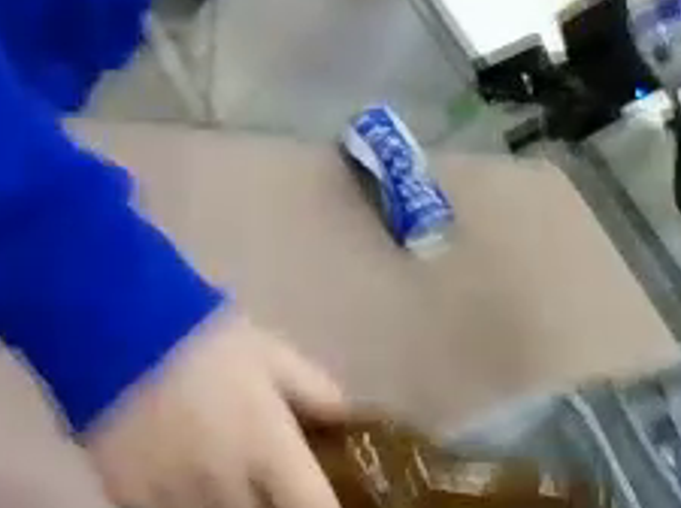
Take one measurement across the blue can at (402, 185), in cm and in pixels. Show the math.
Physical size ≈ 13.9 cm
Edge pixels: (360, 112), (437, 246)
Size in the image = sqrt((437 - 360)^2 + (246 - 112)^2) = 155 px
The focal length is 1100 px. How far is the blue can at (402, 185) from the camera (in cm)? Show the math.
Distance = focal length * physical size / size in the image = 1100 * 13.9 / 155 = 98.6 cm
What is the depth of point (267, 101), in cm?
239.6
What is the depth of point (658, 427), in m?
1.108
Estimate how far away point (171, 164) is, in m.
0.787
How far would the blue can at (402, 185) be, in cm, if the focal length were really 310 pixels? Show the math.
Distance = focal length * physical size / size in the image = 310 * 13.9 / 155 = 27.8 cm
